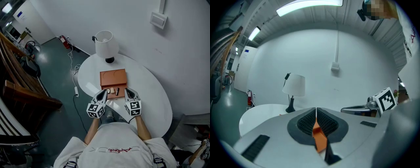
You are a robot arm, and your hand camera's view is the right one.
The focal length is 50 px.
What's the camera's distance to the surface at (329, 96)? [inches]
21.5 in.
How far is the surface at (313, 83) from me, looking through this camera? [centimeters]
59.2 cm.
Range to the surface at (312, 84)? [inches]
23.3 in.
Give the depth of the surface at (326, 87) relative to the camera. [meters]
0.564 m.
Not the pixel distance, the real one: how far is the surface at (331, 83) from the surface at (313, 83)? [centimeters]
21.7 cm.
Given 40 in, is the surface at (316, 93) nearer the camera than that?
Yes.
